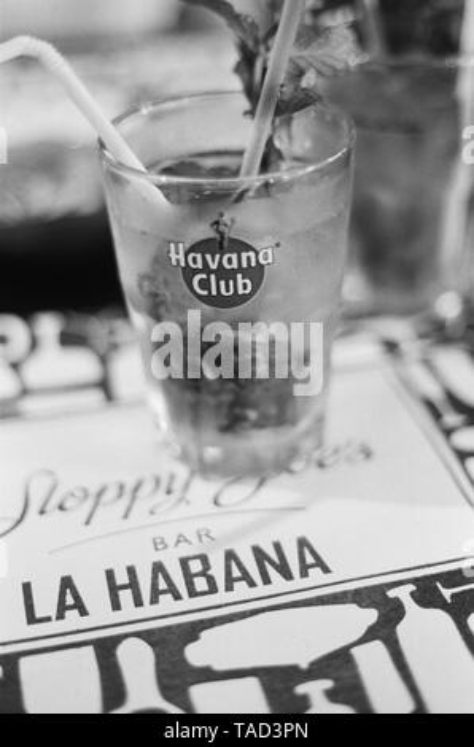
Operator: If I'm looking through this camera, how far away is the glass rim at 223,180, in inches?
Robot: approximately 20.9 in
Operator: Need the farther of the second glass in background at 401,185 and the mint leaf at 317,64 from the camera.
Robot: the second glass in background
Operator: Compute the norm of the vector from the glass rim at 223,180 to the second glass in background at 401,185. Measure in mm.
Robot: approximately 159 mm
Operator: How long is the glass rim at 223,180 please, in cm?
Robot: approximately 8.7 cm
